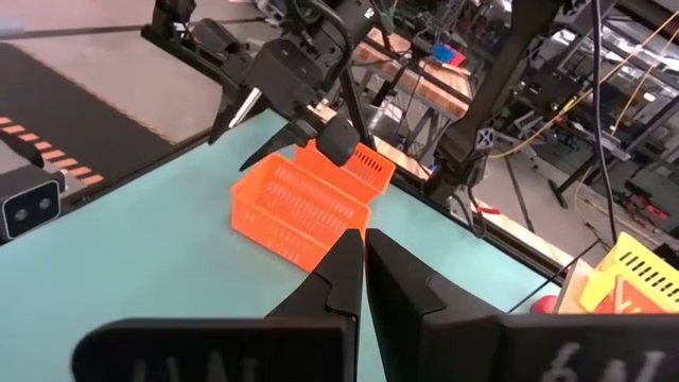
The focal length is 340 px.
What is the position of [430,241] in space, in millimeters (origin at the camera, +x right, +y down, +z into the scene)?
(149, 84, 550)

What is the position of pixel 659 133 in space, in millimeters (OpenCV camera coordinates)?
(3548, -609, 3747)

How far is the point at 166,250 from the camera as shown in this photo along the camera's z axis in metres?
0.334

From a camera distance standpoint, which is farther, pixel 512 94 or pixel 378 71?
pixel 378 71

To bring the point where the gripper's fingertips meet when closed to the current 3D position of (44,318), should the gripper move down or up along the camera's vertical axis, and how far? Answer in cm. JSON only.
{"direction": "down", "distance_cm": 7.6}

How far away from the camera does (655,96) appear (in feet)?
11.786

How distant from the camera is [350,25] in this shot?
0.303m

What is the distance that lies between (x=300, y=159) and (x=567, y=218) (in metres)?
3.883

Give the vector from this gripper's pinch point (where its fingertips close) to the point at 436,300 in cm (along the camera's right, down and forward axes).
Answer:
(0.8, 0.2, -4.6)

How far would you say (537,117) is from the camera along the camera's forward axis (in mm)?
3875

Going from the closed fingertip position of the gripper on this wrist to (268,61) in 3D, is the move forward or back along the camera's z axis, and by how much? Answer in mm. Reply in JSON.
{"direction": "forward", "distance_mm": 150}

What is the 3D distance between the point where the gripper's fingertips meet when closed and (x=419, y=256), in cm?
42.5

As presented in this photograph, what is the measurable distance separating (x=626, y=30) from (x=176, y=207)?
4.652 meters

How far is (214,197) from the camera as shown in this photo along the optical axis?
16.48 inches

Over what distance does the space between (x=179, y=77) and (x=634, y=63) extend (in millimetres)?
4389

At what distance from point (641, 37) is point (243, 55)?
4.607 metres

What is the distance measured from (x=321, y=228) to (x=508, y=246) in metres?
0.393

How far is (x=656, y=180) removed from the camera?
404.1cm

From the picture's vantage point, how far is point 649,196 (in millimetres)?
4111

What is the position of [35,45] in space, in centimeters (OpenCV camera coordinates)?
(-171.9, -81.7, 194.1)

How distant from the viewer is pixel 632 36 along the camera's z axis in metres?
3.434

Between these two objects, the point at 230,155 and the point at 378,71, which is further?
the point at 378,71

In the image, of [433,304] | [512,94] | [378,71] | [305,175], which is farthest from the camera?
[378,71]

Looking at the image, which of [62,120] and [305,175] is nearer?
[305,175]

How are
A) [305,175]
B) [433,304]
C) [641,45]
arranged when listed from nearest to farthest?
[433,304], [305,175], [641,45]

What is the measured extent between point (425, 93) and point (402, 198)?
104.7cm

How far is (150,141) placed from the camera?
5.736 ft
